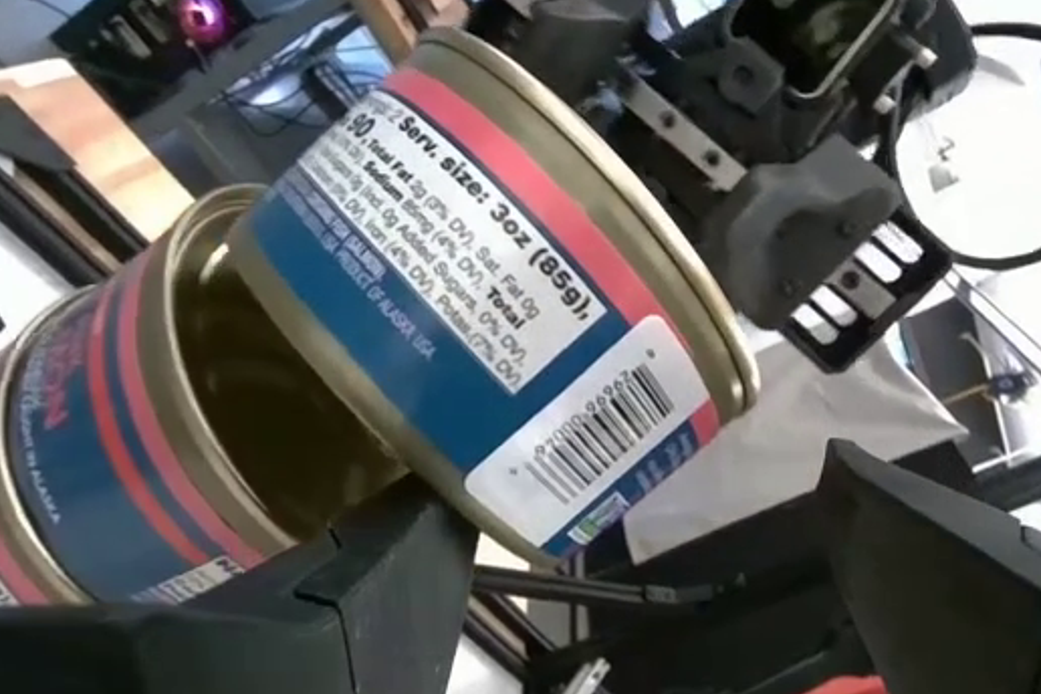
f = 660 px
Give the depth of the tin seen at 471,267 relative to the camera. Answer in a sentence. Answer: The tin seen at 471,267 sits about 8.3 centimetres away.
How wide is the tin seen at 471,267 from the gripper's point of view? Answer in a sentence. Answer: It's about 4.7 centimetres across.
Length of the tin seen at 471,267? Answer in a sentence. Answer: I make the tin seen at 471,267 about 7.1 centimetres.
